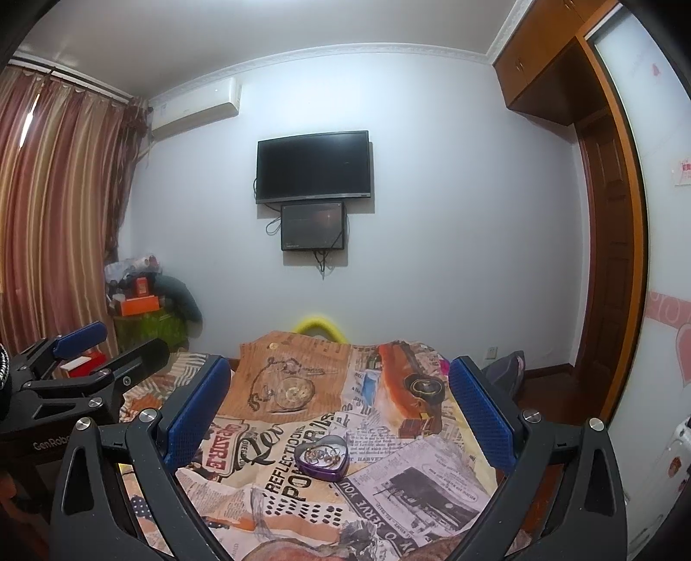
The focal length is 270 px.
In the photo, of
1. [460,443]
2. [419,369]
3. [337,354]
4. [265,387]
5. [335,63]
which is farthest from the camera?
[335,63]

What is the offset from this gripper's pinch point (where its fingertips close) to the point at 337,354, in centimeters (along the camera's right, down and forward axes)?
(0.0, 23.8, 91.3)

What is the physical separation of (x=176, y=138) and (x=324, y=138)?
132.4cm

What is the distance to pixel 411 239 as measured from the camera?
1597 millimetres

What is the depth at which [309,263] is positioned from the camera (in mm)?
1699

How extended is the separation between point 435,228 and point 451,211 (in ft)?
0.533

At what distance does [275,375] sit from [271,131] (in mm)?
1599

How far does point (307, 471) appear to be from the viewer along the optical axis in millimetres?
395

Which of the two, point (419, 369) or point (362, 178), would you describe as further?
point (362, 178)

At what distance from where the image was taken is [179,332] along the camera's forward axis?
1.736 meters

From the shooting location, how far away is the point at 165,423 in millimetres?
68

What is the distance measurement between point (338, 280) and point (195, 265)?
3.542ft

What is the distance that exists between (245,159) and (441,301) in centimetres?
165.4

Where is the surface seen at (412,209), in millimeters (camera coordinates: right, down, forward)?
(472, -471, 1571)

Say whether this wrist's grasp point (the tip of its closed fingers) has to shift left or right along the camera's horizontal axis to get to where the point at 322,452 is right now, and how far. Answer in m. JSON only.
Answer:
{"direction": "left", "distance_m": 0.027}

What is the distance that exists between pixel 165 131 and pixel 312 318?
202.4 centimetres

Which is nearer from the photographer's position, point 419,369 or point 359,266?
point 419,369

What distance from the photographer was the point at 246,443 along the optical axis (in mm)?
479

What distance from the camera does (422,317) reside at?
1.656 m

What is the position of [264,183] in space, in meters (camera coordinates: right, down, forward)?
(-0.468, -0.657, 1.590)

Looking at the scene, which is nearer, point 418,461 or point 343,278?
point 418,461

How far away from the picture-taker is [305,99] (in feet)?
5.088

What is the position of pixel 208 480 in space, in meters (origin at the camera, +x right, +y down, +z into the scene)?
(-0.233, 0.356, 0.348)

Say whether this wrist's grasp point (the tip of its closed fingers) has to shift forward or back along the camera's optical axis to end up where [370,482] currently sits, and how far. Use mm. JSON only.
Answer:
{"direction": "forward", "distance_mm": 240}

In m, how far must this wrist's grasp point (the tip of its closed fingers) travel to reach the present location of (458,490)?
0.398

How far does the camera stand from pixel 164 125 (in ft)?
5.151

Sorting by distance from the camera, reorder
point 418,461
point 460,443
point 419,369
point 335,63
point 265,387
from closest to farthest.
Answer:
1. point 418,461
2. point 460,443
3. point 265,387
4. point 419,369
5. point 335,63
